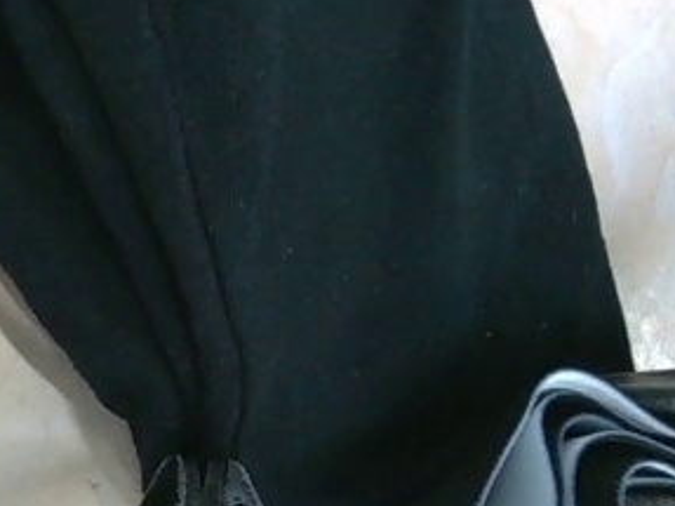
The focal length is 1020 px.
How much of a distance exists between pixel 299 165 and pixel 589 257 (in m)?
0.068

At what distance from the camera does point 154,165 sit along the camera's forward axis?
138mm

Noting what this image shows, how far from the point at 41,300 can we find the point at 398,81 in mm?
70

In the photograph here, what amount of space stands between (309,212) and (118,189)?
36 millimetres

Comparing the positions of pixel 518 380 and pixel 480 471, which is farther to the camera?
pixel 518 380

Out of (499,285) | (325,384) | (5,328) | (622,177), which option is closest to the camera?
(5,328)

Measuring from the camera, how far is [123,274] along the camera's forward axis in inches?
5.60

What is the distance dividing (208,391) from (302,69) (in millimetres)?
52

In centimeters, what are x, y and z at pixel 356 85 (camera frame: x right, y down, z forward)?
(0.2, -2.6, 16.8)

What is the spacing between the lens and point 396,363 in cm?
17.7

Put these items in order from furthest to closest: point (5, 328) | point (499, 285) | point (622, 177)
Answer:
point (622, 177), point (499, 285), point (5, 328)

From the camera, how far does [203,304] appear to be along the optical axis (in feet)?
0.472

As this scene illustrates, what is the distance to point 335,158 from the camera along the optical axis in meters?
0.167

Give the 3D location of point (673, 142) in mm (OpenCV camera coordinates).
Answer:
(69, -22, 225)

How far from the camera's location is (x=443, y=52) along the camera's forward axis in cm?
17.5

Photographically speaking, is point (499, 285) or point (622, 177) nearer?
point (499, 285)

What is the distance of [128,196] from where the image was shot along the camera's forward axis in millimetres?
139

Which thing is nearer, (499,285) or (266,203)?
(266,203)

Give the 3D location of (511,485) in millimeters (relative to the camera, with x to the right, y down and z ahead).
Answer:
(26, 35, 156)

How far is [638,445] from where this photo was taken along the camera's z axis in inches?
6.70

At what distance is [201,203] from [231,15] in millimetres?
27

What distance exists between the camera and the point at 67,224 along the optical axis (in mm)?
138
